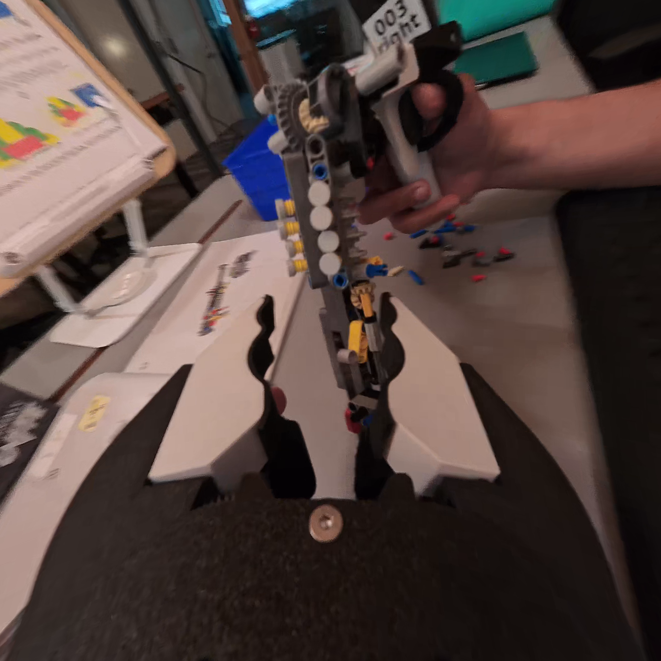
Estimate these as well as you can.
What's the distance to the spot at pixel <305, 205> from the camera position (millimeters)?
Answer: around 110 millimeters
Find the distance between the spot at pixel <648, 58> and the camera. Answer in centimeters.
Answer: around 61.1 centimeters
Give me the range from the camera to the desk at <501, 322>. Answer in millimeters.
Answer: around 227 millimeters
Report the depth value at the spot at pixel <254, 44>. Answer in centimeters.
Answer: around 338.8 centimeters
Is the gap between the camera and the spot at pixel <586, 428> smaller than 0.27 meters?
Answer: yes
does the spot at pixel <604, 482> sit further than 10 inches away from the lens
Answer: no
